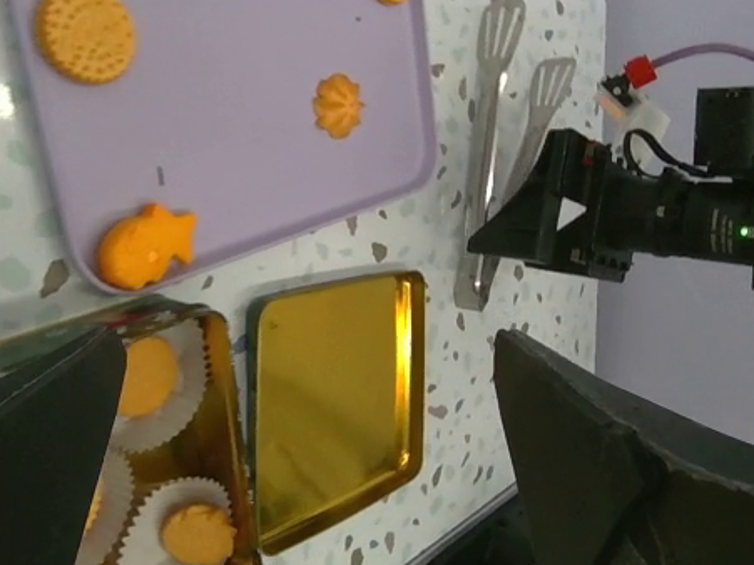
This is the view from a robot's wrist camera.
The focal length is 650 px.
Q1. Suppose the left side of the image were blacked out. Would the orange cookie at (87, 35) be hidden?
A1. yes

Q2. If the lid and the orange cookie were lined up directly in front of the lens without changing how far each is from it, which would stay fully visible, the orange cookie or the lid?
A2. the orange cookie

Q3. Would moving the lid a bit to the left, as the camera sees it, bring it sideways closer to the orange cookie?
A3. yes

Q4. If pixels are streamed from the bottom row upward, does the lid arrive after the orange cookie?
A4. no

